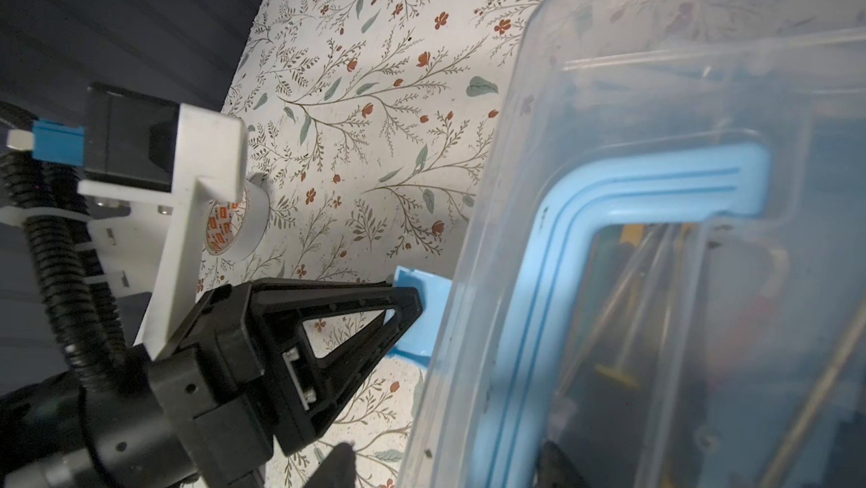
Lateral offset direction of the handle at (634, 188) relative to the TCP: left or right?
right

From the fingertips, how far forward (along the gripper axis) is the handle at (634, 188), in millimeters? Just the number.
25

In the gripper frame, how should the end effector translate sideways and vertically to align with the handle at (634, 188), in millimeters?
right: 50, up: 65

